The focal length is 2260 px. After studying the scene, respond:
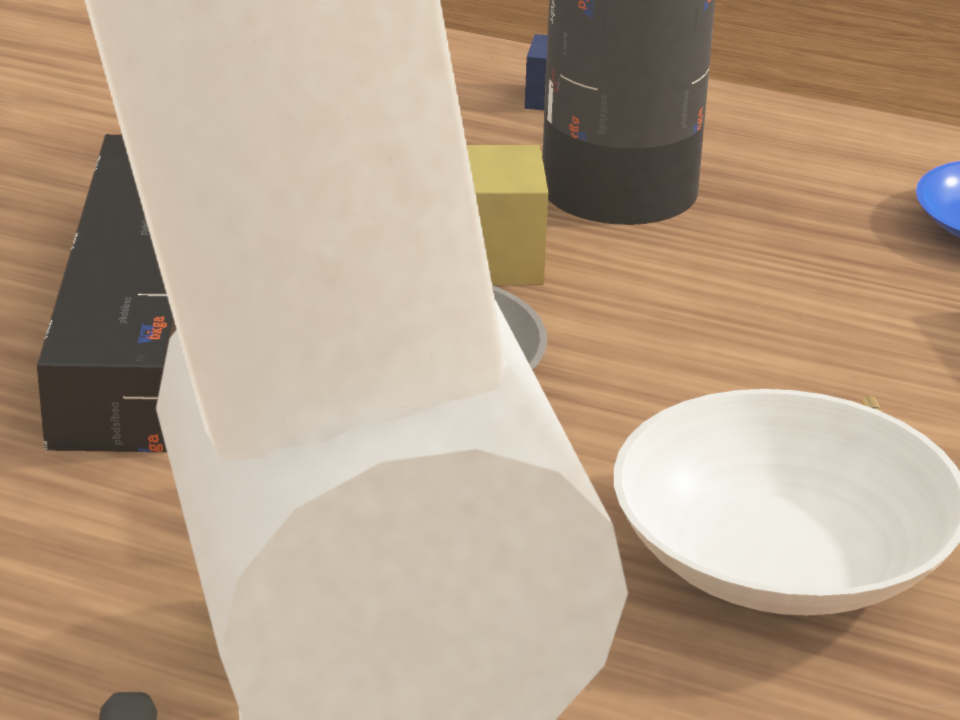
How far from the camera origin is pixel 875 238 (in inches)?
41.48

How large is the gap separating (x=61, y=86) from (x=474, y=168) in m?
0.28

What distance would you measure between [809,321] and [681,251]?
79 millimetres

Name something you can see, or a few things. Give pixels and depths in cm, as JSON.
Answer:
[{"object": "box", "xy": [107, 324], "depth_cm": 89.2}]

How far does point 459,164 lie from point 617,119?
0.51 metres

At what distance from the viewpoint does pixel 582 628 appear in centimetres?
56.7

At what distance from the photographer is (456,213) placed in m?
0.53

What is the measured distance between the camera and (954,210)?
1071 millimetres

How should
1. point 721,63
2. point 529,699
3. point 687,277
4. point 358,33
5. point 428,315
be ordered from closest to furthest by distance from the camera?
point 358,33, point 428,315, point 529,699, point 687,277, point 721,63

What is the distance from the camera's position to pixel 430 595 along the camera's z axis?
54.9 cm

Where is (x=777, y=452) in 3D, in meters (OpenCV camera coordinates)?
(0.115, 0.036, 0.876)

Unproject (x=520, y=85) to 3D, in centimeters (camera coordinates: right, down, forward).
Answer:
(2.1, -14.4, 118.5)

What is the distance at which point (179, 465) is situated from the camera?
0.60 m

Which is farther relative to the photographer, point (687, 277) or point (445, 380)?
point (687, 277)

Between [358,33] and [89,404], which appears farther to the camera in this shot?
[89,404]

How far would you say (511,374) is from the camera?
577 millimetres

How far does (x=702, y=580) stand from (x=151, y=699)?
0.633 feet

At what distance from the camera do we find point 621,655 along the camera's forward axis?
2.596 ft
